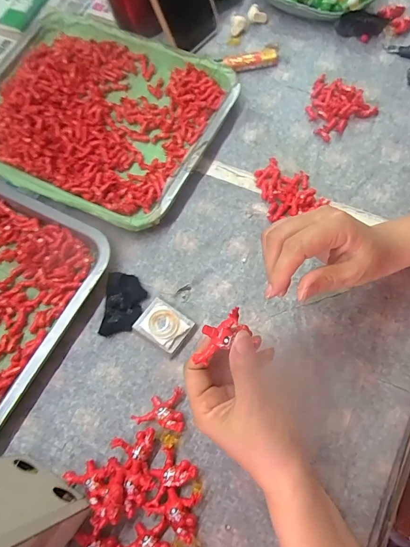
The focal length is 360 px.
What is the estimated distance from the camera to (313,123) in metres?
0.431

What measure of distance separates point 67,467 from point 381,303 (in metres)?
0.335

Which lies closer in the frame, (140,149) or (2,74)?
(140,149)

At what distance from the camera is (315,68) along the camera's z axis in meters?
0.463

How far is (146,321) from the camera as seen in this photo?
35.9cm

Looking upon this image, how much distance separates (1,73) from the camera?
1.684ft

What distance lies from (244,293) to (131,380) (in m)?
0.141

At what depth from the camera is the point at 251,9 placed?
1.609 feet

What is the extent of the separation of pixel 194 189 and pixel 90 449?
11.46 inches

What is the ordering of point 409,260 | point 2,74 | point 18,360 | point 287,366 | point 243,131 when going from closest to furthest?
point 409,260
point 287,366
point 18,360
point 243,131
point 2,74

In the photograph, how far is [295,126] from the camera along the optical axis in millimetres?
436

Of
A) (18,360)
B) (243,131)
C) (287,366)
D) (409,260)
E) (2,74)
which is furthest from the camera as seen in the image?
(2,74)

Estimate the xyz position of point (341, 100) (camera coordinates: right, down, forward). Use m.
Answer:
(0.164, -0.204, 0.429)

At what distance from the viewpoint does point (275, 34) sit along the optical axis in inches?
19.22

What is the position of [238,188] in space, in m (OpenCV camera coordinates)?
(0.041, -0.095, 0.418)

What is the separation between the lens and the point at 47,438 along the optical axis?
35.0 cm

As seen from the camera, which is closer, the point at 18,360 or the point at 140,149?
the point at 18,360

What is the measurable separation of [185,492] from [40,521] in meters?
0.116

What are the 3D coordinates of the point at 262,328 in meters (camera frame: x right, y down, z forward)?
(0.059, 0.057, 0.355)

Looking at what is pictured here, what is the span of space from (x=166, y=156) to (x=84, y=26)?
0.746 feet

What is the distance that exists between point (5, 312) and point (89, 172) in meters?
0.174

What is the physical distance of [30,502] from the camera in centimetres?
26.7

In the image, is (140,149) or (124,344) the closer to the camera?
(124,344)
